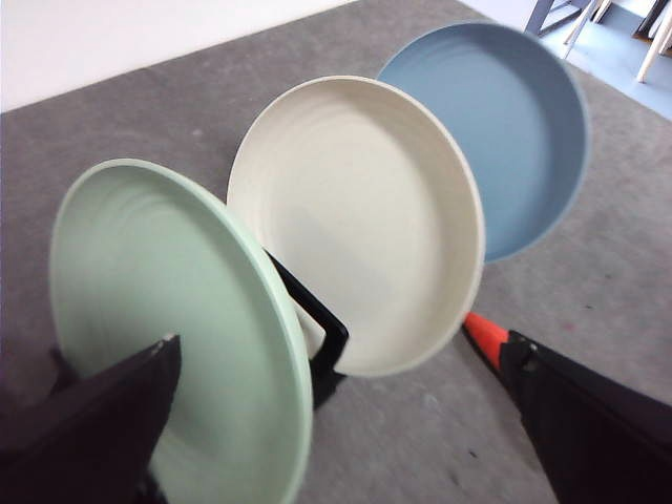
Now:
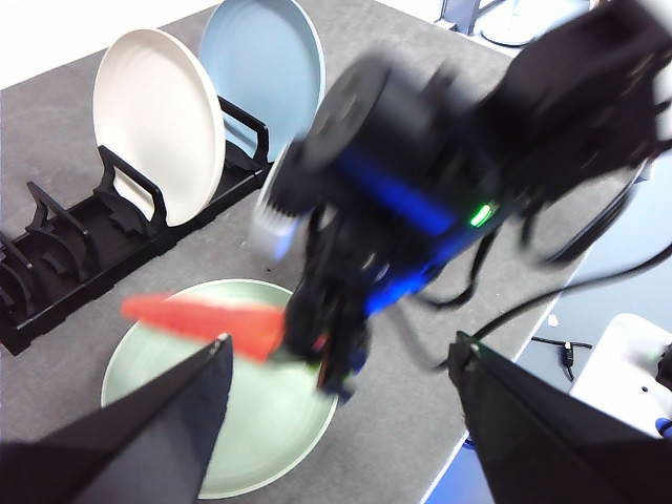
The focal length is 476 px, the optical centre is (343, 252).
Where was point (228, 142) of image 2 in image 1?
hidden
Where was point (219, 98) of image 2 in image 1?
hidden
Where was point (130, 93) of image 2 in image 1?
[294, 161]
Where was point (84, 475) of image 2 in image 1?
on the gripper
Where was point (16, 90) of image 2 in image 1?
[80, 99]
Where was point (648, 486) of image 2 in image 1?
on the gripper
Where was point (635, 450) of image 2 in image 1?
on the gripper
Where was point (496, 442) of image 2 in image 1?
on the gripper
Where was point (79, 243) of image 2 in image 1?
hidden
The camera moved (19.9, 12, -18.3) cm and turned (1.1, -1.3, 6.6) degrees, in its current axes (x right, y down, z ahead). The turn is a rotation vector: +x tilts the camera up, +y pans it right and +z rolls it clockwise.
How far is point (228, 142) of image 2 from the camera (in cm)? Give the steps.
Same point in image 1: hidden, so can't triangulate
Depth: about 61.8 cm
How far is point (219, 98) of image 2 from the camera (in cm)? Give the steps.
Same point in image 1: hidden, so can't triangulate
Depth: about 58.6 cm
